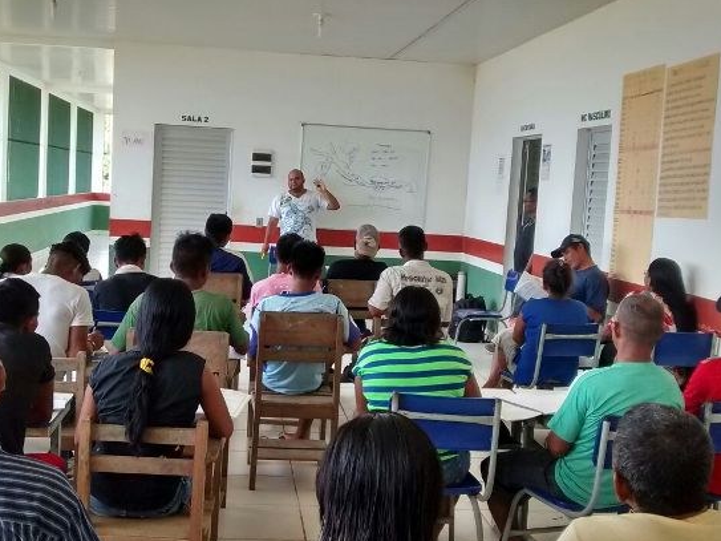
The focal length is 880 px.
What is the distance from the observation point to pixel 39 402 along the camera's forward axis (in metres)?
3.12

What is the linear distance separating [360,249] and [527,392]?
3.13 m

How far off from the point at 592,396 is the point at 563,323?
78.6 inches

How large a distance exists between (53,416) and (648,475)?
2.23 meters

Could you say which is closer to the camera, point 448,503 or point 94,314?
point 448,503

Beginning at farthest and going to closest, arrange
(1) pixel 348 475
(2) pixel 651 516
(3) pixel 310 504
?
(3) pixel 310 504
(2) pixel 651 516
(1) pixel 348 475

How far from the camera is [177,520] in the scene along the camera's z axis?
2871mm

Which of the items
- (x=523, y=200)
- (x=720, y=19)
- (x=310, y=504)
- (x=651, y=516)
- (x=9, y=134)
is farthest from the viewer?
(x=9, y=134)

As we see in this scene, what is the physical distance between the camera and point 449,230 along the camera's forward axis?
431 inches

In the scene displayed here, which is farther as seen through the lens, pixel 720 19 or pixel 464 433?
pixel 720 19

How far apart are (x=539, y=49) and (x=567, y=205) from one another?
181 centimetres

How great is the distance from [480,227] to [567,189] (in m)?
2.51

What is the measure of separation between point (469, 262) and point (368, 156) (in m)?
1.78

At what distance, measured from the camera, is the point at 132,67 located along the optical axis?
1011 centimetres

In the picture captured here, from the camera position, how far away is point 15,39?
1028 cm

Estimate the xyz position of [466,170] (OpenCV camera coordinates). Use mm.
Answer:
(1301, -1223, 10882)

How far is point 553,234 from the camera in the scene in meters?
8.31

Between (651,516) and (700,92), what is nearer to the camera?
(651,516)

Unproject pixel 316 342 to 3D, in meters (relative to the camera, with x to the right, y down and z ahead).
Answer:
(-0.22, 0.36, 4.46)

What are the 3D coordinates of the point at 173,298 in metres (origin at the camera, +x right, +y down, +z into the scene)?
(-0.64, 0.10, 2.97)

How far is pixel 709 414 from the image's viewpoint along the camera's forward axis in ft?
10.8

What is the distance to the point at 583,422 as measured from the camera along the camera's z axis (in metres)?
3.23

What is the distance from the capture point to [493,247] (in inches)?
393
